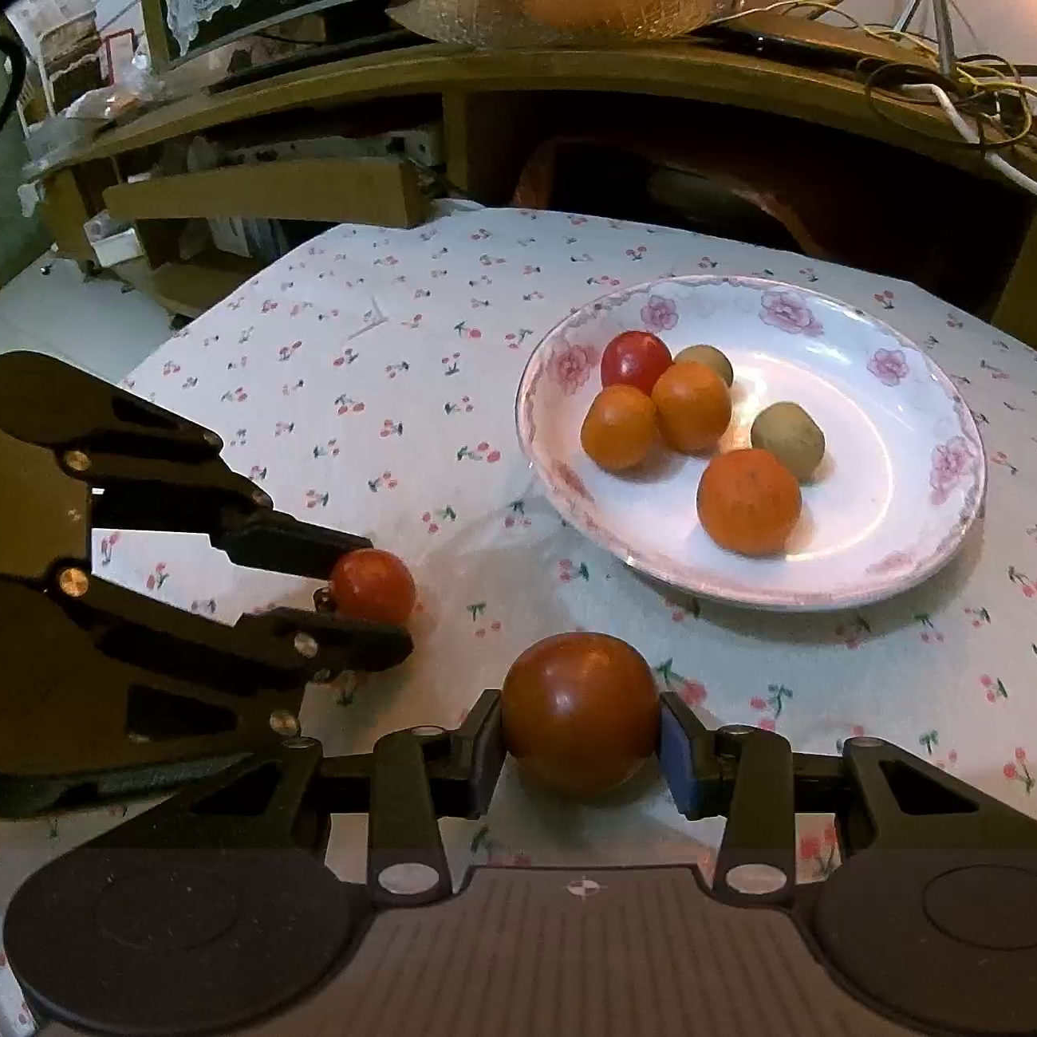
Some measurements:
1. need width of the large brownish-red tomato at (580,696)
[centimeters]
3.7 centimeters
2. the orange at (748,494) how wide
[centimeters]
3.5 centimeters
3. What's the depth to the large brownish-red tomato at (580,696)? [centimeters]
13.1 centimeters
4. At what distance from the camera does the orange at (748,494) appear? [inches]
7.2 inches
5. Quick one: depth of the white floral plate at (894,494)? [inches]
8.2 inches
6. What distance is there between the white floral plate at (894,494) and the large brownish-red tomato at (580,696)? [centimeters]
15.5 centimeters
